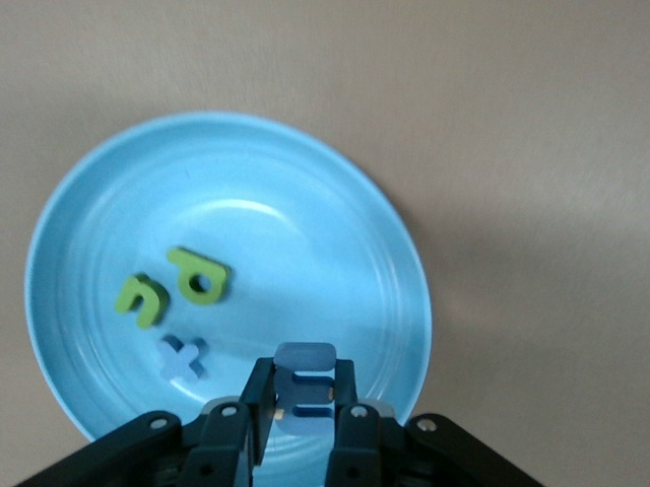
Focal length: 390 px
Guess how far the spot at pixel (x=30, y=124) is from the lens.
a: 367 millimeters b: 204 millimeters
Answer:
b
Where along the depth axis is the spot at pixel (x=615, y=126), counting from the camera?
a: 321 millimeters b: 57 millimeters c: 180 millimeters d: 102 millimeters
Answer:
c
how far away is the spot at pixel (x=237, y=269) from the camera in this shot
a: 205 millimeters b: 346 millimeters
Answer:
a
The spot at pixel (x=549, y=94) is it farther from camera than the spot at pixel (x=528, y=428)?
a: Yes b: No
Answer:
b
